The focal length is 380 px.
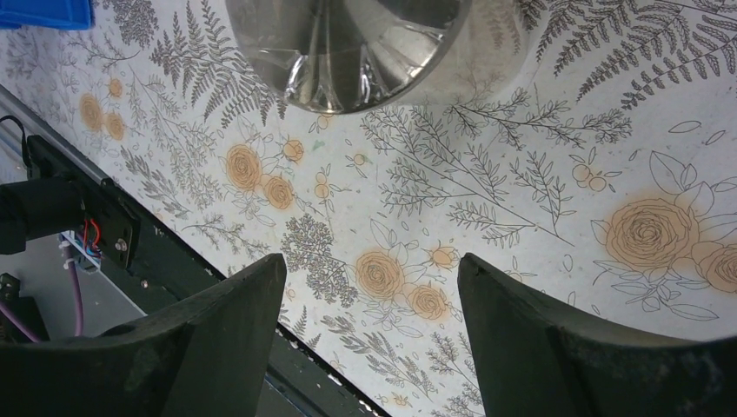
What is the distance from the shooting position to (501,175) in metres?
0.230

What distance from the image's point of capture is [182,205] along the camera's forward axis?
0.368 meters

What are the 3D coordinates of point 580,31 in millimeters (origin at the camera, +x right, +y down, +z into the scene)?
(109, -95, 194)

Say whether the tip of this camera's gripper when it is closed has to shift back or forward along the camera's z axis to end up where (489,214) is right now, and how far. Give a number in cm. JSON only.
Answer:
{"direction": "forward", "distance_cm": 8.9}

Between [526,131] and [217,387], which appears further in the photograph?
[526,131]

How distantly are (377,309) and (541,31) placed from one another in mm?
216

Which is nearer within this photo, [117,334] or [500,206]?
[117,334]

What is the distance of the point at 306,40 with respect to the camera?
9.4cm

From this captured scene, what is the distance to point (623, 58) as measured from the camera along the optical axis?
0.621ft

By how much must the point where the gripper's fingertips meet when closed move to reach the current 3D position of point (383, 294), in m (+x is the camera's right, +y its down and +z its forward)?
(0.010, 0.044, 0.140)

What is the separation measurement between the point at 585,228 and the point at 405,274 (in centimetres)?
12.2

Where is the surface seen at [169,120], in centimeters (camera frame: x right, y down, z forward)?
(-18.7, -8.6, 34.6)

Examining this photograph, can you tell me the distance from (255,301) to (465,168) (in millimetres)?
166

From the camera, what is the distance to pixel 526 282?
0.239 metres

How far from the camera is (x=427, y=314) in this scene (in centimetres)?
27.7

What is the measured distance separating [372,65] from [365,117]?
6.87 inches

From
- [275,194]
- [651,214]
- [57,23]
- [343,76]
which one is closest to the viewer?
[343,76]

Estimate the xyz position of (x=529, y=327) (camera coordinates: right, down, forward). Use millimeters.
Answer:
(34, 25, 81)

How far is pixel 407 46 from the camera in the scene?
84 mm

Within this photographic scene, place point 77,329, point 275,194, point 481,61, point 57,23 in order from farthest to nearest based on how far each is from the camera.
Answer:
point 77,329 → point 57,23 → point 275,194 → point 481,61

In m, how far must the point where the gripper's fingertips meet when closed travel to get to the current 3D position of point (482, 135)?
0.123

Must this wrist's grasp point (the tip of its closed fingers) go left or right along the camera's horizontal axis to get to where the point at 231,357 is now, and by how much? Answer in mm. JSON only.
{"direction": "left", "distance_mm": 35}

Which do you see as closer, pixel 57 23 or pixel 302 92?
pixel 302 92

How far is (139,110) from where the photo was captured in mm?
362

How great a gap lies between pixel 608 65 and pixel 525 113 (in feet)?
0.149

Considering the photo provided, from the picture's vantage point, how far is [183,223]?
0.375 metres
